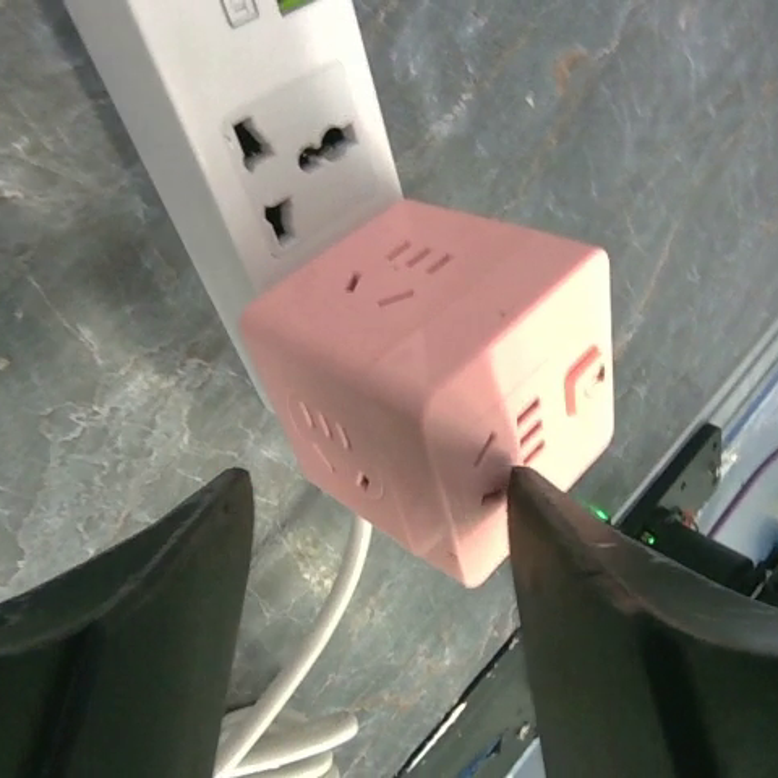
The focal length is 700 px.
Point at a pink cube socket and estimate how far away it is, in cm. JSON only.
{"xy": [428, 341], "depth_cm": 13.3}
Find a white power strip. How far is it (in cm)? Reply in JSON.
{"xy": [239, 81], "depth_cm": 14.2}
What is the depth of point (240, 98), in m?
0.143
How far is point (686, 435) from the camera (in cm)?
46.3
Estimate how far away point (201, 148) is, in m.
0.141
